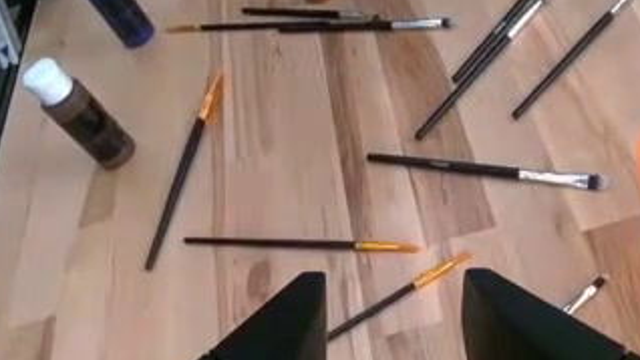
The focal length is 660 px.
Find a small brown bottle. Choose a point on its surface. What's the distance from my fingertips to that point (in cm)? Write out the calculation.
Where the fingertips would meet: pixel (407, 293), depth ≈ 10.9 cm
Small brown bottle: pixel (73, 107), depth ≈ 46.8 cm
Forward = object depth − fingertip depth = 46.8 − 10.9 = 35.9 cm
Right of the fingertips ≈ -20.4 cm
Down from the fingertips ≈ -7.1 cm
Total distance = √(forward² + right² + down²) = √(35.9² + (-20.4)² + (-7.1)²) = 41.9 cm
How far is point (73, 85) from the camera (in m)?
0.47
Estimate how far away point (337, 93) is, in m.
0.49
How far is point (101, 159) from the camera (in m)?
0.51
